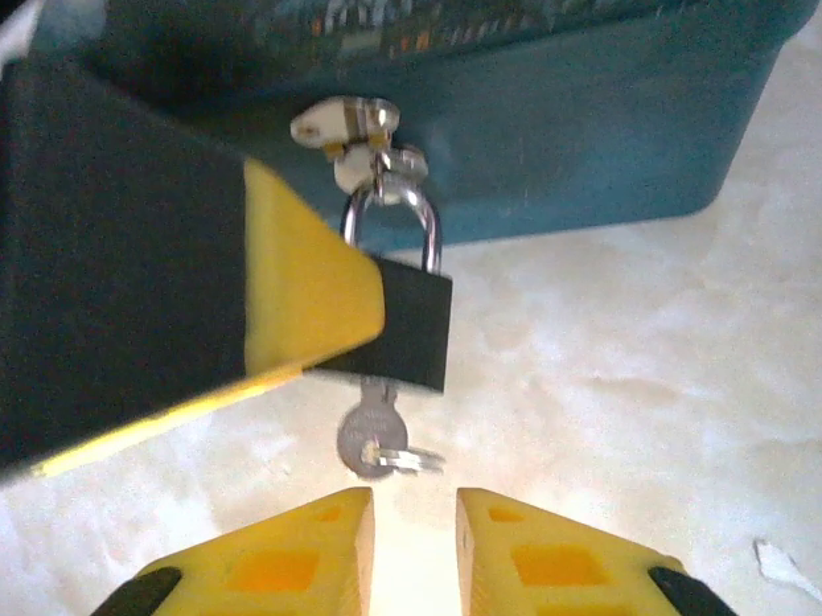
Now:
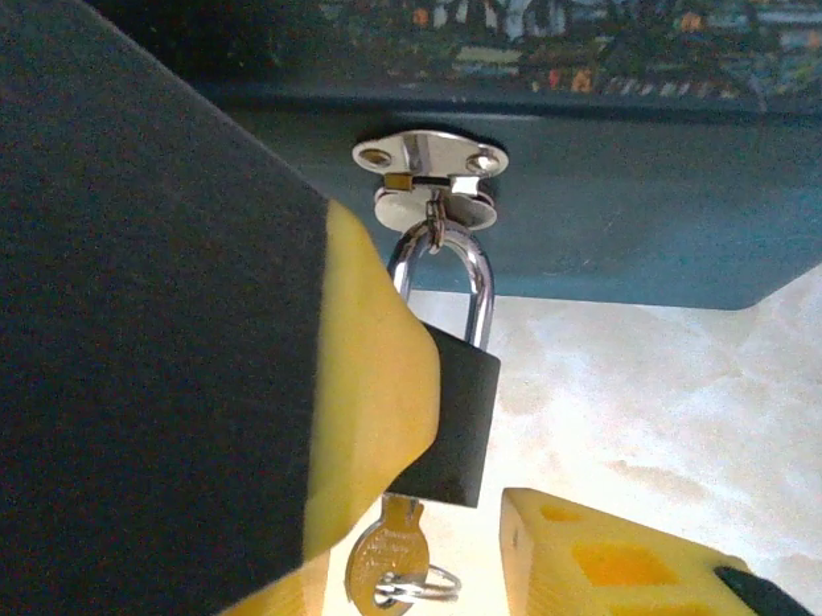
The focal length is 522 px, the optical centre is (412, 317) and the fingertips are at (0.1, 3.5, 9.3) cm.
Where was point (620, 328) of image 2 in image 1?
[587, 264]
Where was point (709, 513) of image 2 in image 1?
[681, 412]
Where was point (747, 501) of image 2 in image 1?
[719, 397]
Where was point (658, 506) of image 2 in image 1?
[632, 411]
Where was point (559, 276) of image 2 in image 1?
[513, 213]
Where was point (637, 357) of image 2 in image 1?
[605, 287]
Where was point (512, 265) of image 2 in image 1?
[469, 210]
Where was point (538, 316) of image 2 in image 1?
[514, 264]
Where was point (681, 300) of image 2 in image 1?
[633, 213]
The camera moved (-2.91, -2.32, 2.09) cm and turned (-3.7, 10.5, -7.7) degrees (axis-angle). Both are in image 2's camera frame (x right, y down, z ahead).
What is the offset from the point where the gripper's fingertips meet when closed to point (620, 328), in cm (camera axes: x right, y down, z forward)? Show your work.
Match in image 1: (587, 264)
Lens distortion: small
With the camera's turn undone = (587, 264) rotated by (3.7, -10.5, 7.7) degrees = (494, 250)
Parallax in x = 494 - 620 = -126 px
Pixels from centre = 494 - 412 = 82 px
Depth = (focal length * move right - pixels from centre * move ahead) / parallax = (522 * (-2.91) - 82 * 2.09) / (-126) = (-1519.02 - 171.38) / (-126) = -1690.4 / (-126) = 13.4 cm
Right of the camera = (x - centre x) * depth / focal length = (620 - 412) * 13.4 / 522 = 5.3 cm
Down from the camera = (y - centre y) * depth / focal length = (328 - 317) * 13.4 / 522 = 0.3 cm
Offset = (right, down, depth) - fingertips = (5.3, 0.3, 13.4) - (0.1, 3.5, 9.3) = (5.2, -3.2, 4.1) cm
Between the fingers? no
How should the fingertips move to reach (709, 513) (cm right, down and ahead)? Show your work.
Match in image 1: (681, 412)
Lens distortion: small
With the camera's turn undone = (681, 412) rotated by (3.7, -10.5, 7.7) degrees = (556, 398)
Parallax in x = 556 - 709 = -153 px
Pixels from centre = 556 - 412 = 144 px
Depth = (focal length * move right - pixels from centre * move ahead) / parallax = (522 * (-2.91) - 144 * 2.09) / (-153) = (-1519.02 - 300.96) / (-153) = -1819.98 / (-153) = 11.9 cm
Right of the camera = (x - centre x) * depth / focal length = (709 - 412) * 11.9 / 522 = 6.8 cm
Down from the camera = (y - centre y) * depth / focal length = (513 - 317) * 11.9 / 522 = 4.5 cm
Offset = (right, down, depth) - fingertips = (6.8, 4.5, 11.9) - (0.1, 3.5, 9.3) = (6.7, 1.0, 2.6) cm
Between the fingers? no
